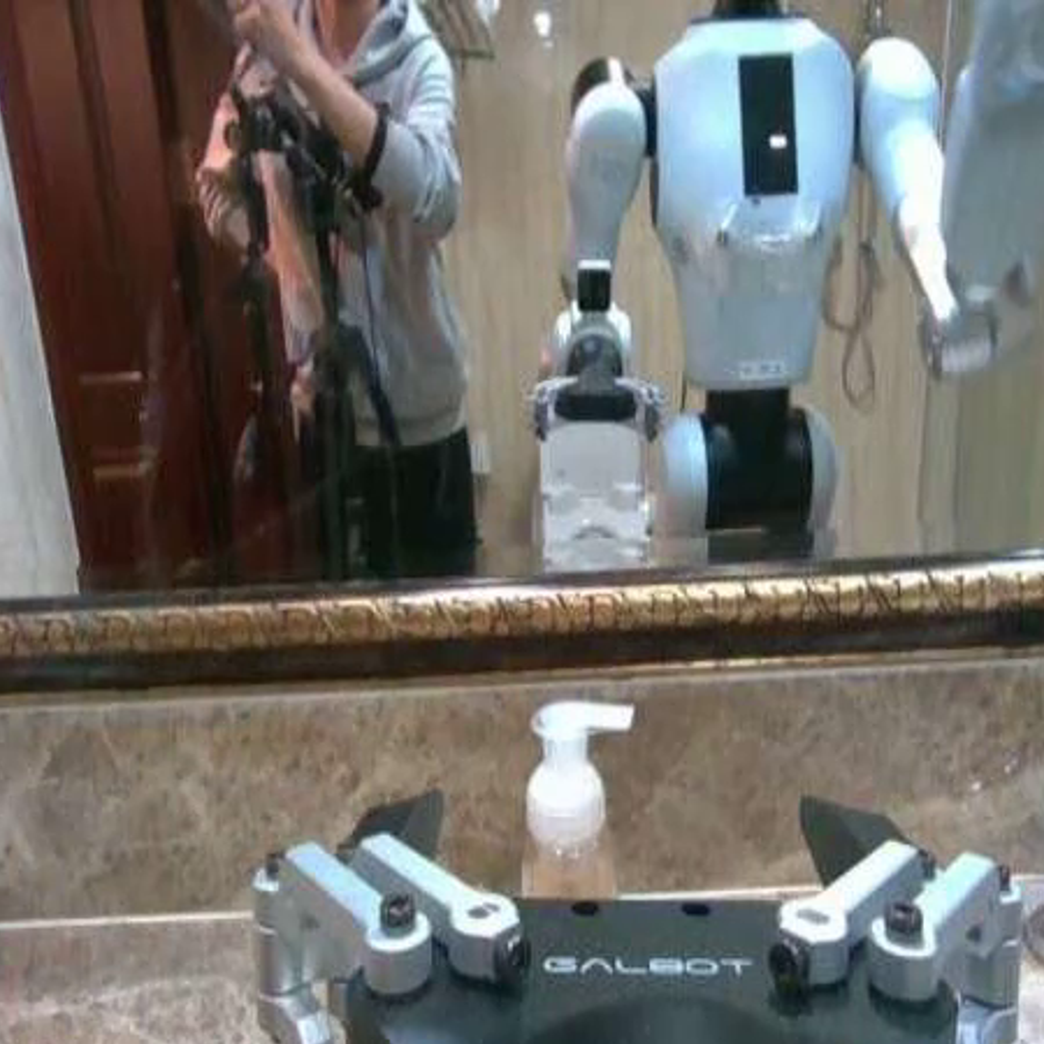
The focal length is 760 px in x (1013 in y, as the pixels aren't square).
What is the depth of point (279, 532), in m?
1.366
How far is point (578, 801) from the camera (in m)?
0.350
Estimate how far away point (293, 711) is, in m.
0.440
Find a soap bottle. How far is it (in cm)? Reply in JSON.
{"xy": [567, 852], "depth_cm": 34.9}
